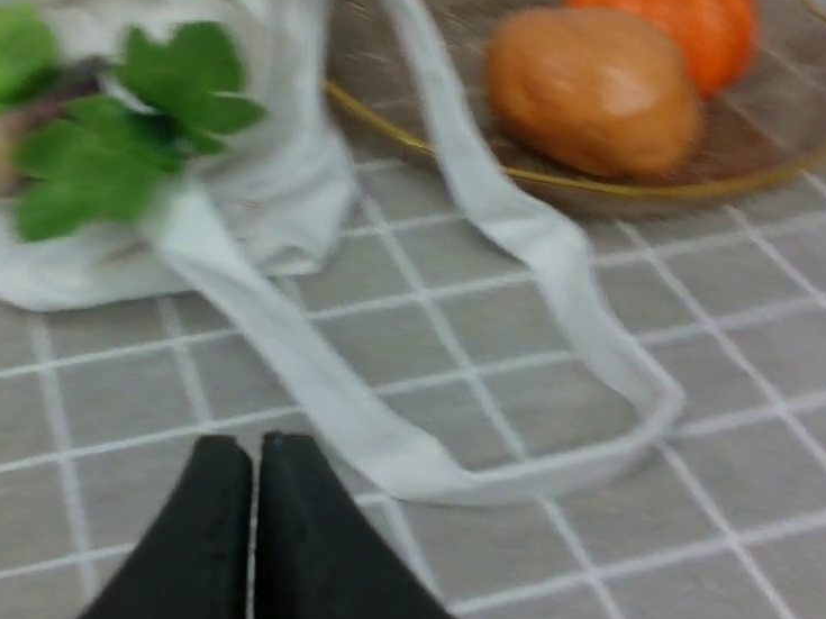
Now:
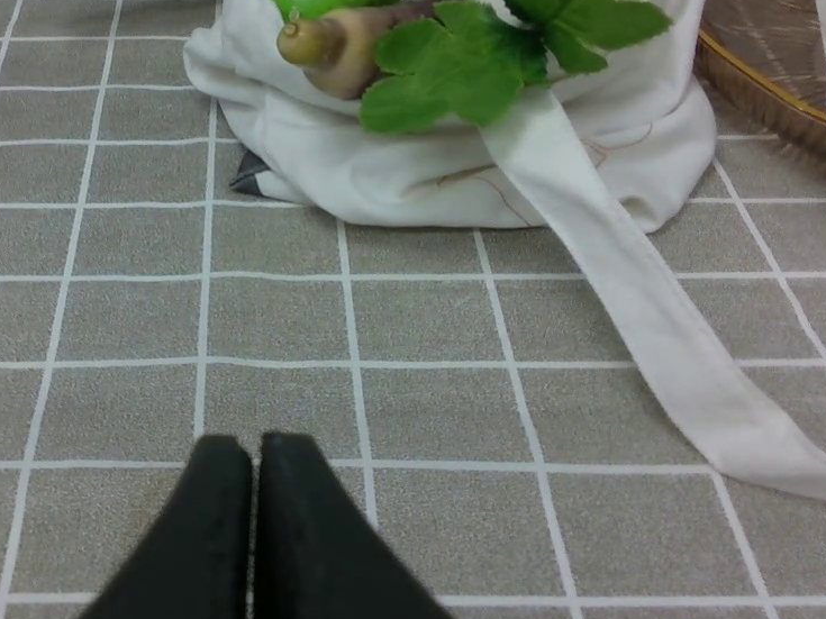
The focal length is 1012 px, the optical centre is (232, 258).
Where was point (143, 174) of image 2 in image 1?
out of view
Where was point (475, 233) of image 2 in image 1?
[161, 299]
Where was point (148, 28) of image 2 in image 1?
out of view
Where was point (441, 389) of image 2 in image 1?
[143, 462]
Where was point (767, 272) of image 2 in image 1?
[412, 294]
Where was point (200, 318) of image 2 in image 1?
out of view
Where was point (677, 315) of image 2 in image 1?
[328, 365]
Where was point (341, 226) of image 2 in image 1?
[32, 314]
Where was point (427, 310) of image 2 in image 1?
[124, 384]
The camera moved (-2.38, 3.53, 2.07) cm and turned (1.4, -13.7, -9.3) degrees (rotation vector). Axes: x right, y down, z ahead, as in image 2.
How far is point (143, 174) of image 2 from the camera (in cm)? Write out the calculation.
Match in image 1: out of view, so can't triangulate
Depth by eye ~ 37.8 cm
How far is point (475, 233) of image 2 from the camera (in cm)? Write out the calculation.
Match in image 1: (161, 299)
Lens distortion: small
Without the rotation = (161, 299) rotated by (-1.4, 13.7, 9.3) degrees = (396, 332)
Shift in y = 332 - 233 = 99 px
Pixels from centre = 332 - 258 = 74 px
Depth = (focal length * move down - pixels from centre * move ahead) / shift = (1012 * 3.53 - 74 * 2.07) / 99 = (3572.36 - 153.18) / 99 = 3419.18 / 99 = 34.5 cm
